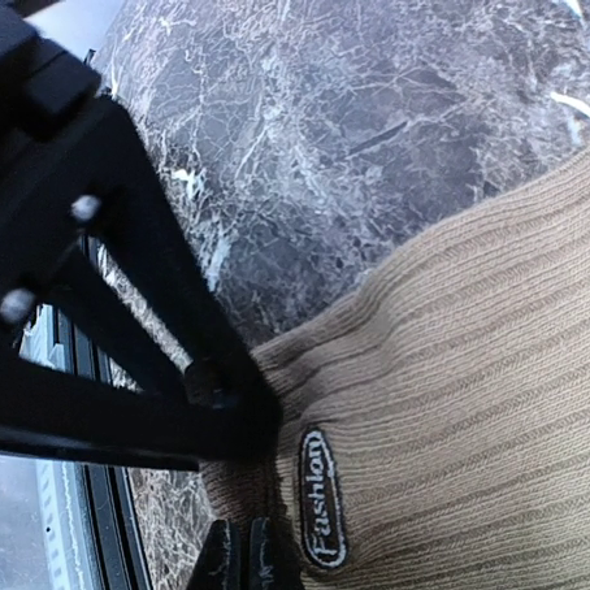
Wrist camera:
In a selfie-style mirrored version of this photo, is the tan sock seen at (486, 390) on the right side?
no
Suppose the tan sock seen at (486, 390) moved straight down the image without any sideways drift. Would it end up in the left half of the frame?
no
